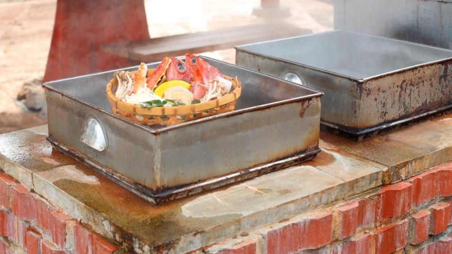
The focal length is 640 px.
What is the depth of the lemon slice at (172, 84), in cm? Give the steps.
Edges: (154, 93), (189, 83)
True span ≈ 10.9 cm
Apparent span = √((189 - 154)² + (93 - 83)²) = 36 px
Depth = focal length × true span / apparent span = 640 × 10.9 / 36 = 193.8 cm
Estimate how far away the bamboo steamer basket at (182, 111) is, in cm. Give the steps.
Edges: (106, 97), (240, 94)
True span ≈ 38.0 cm
Apparent span = √((240 - 106)² + (97 - 94)²) = 134 px
Depth = focal length × true span / apparent span = 640 × 38.0 / 134 = 181.5 cm
